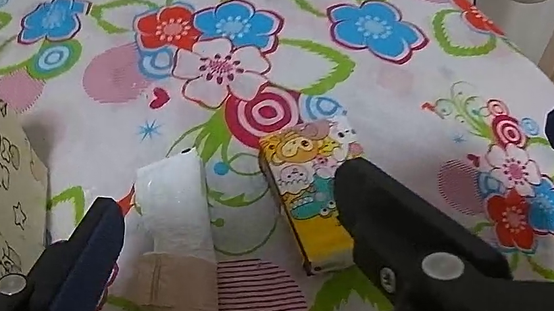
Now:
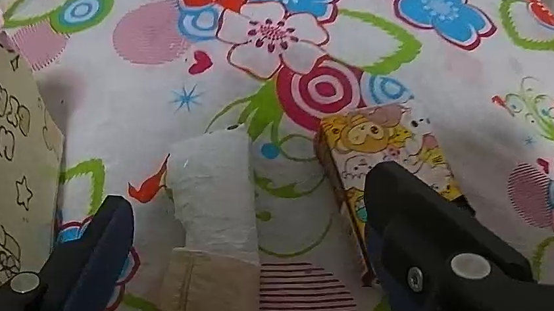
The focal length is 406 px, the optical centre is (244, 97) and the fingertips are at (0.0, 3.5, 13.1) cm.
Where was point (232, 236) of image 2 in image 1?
[191, 239]
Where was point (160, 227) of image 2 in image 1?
[133, 237]
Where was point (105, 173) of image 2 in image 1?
[85, 198]
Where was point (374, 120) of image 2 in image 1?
[304, 135]
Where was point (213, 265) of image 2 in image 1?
[176, 263]
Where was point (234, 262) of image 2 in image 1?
[193, 260]
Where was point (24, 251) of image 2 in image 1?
[23, 262]
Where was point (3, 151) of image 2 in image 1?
[1, 182]
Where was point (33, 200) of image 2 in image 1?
[27, 221]
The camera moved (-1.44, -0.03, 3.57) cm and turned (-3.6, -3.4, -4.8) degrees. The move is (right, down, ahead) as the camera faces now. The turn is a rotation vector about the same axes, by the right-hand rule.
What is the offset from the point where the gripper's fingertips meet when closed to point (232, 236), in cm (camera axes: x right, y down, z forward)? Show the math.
In image 1: (191, 239)
Lens distortion: too large to triangulate
Estimated depth ≈ 14.6 cm
Right of the camera ≈ -0.5 cm
Down from the camera ≈ 5.2 cm
From the fingertips = (right, down, depth) − fingertips = (-0.5, 5.2, 14.6) − (0.0, 3.5, 13.1) = (-0.5, 1.7, 1.5) cm
Is that point where the fingertips would close? no
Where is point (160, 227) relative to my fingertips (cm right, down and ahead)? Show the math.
In image 1: (133, 237)
Lens distortion: too large to triangulate
Estimated depth ≈ 16.6 cm
Right of the camera ≈ -3.7 cm
Down from the camera ≈ 5.6 cm
From the fingertips = (right, down, depth) − fingertips = (-3.7, 5.6, 16.6) − (0.0, 3.5, 13.1) = (-3.7, 2.1, 3.5) cm
Is that point where the fingertips would close? no
